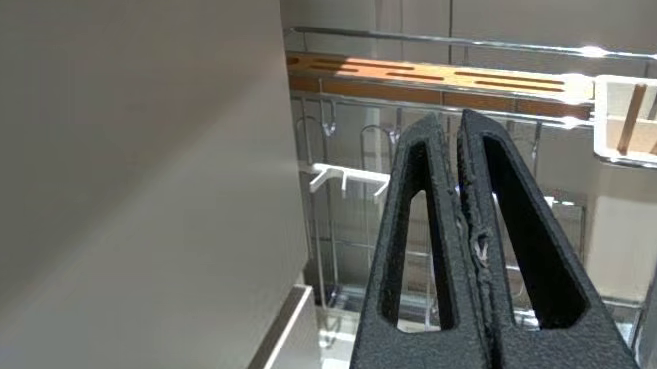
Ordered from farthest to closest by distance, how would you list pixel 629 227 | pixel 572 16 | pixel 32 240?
pixel 572 16, pixel 629 227, pixel 32 240

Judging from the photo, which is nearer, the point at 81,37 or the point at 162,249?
the point at 81,37

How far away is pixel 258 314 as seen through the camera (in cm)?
53.9

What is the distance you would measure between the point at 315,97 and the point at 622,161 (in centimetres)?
32.2

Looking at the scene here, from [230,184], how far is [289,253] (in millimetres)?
144

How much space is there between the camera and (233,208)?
47.0 cm

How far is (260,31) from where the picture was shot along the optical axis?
0.470 metres

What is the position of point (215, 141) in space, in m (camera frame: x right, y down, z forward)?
(-0.071, -0.028, 0.431)

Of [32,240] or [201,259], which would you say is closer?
[32,240]

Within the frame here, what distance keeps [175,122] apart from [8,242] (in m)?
0.126

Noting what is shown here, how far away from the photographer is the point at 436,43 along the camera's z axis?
0.859 metres

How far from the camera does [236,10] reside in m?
0.434

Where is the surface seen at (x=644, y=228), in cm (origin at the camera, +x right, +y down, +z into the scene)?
(27.2, 3.9, 53.4)

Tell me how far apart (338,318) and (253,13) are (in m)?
0.569

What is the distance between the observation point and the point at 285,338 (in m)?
0.593

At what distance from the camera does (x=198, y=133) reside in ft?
1.347

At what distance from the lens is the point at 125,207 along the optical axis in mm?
351

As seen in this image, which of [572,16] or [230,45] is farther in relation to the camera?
[572,16]

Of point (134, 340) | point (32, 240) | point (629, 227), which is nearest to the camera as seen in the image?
point (32, 240)

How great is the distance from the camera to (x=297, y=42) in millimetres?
817

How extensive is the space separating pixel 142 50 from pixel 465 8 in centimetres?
57.4

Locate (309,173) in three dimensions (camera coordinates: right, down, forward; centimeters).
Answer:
(-1.8, -1.1, 68.3)

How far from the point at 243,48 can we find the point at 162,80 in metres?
0.097
